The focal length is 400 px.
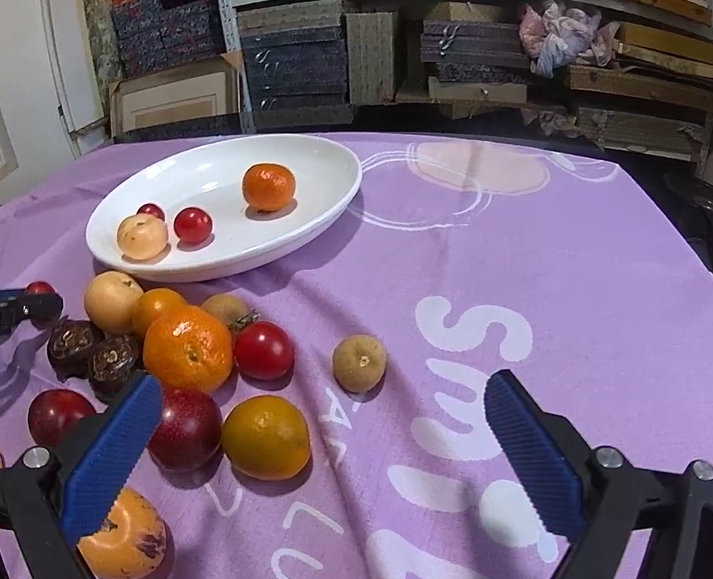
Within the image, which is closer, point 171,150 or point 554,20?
point 171,150

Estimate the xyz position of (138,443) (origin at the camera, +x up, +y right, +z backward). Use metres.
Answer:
(-0.043, -0.058, -0.089)

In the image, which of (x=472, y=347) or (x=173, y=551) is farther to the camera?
(x=472, y=347)

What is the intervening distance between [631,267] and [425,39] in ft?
3.87

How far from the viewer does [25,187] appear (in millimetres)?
1065

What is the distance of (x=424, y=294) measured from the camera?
0.25 metres

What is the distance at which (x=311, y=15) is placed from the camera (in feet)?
3.71

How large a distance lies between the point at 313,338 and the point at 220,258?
76mm

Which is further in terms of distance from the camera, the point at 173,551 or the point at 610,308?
the point at 610,308

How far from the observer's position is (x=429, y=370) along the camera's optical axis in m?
0.20

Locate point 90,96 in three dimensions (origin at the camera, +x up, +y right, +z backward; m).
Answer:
(0.822, -1.134, -1.256)

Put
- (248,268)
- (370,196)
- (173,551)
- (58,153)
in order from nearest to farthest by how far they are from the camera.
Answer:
1. (173,551)
2. (248,268)
3. (370,196)
4. (58,153)

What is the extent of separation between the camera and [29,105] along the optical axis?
38.66 inches

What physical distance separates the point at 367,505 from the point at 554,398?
0.11 meters

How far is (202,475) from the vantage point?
16.0 cm

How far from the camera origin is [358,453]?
0.520ft

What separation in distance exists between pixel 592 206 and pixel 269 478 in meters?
0.36

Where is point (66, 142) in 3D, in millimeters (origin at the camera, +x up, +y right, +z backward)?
(594, -1184, -1207)

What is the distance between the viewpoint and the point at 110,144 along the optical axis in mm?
670

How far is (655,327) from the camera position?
0.21 meters

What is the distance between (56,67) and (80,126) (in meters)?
0.30

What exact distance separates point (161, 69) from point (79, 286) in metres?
1.45

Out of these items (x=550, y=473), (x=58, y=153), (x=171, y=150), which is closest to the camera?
(x=550, y=473)
